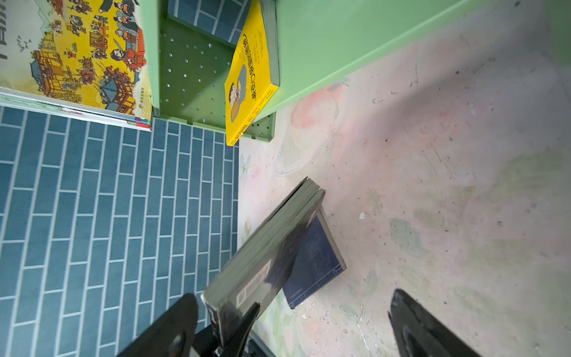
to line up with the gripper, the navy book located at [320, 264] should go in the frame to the left.
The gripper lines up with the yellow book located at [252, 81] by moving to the left.
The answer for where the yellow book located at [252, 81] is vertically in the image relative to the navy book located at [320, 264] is up.
